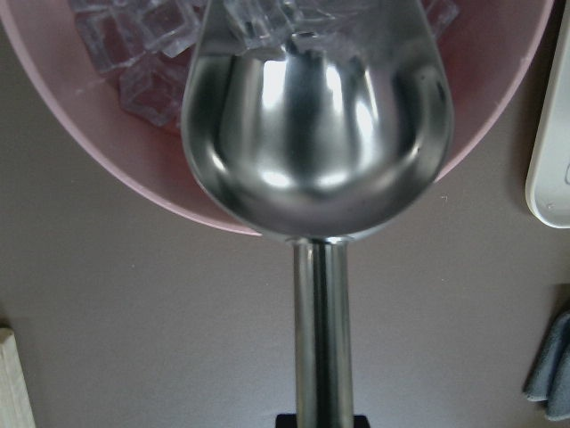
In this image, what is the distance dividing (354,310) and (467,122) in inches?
6.69

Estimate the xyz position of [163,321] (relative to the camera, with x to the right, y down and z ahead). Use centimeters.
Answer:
(-8.5, 7.5, 28.6)

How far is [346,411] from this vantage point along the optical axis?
10.1 cm

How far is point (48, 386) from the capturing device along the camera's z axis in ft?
0.949

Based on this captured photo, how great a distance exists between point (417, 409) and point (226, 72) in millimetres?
337

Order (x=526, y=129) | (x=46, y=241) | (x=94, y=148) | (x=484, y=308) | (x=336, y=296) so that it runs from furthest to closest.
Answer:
(x=484, y=308)
(x=526, y=129)
(x=46, y=241)
(x=94, y=148)
(x=336, y=296)

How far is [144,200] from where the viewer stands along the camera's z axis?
255 millimetres

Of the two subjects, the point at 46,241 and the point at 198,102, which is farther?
the point at 46,241

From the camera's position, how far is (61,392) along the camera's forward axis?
0.959 feet

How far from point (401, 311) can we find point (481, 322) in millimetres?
71

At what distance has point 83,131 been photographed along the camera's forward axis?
15.7 centimetres

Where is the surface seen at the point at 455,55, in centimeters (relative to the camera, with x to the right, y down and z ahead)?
(8.0, -7.4, 19.4)

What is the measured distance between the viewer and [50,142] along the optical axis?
0.774 feet

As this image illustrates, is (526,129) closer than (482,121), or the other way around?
(482,121)

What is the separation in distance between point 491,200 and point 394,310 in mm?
106

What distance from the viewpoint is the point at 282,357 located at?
1.018 ft

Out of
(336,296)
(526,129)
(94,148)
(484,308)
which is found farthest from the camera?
(484,308)

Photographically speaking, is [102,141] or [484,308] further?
[484,308]

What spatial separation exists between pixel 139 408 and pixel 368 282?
195 millimetres

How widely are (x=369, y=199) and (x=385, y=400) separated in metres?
0.283

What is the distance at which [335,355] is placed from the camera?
102 mm

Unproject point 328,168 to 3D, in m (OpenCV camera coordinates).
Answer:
(0.011, -0.012, 0.112)

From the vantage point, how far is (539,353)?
1.146 ft
